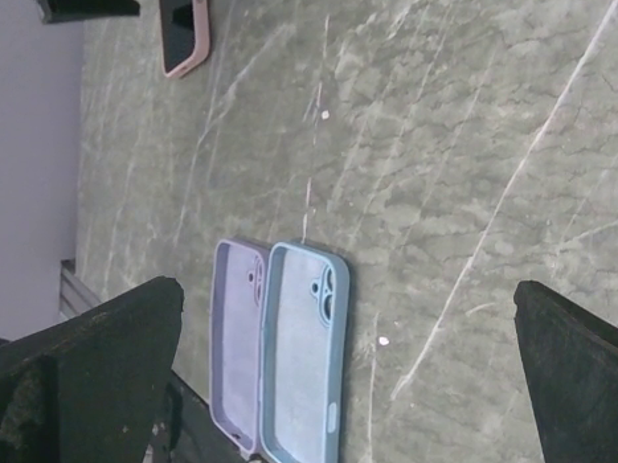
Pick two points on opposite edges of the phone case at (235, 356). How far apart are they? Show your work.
True size ≈ 15.7 cm
Edge pixels: (231, 440), (241, 240)
Apparent size = √((241 − 231)² + (440 − 240)²) = 200 px
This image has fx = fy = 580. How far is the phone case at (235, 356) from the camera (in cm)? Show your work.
Distance from the camera = focal length × true size ÷ apparent size = 580 × 15.7 ÷ 200 = 45.5 cm
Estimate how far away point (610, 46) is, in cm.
22.6
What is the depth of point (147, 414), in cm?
12.8
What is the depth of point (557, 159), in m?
0.243
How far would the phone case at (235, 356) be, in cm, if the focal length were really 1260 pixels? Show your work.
Distance from the camera = focal length × true size ÷ apparent size = 1260 × 15.7 ÷ 200 = 98.9 cm
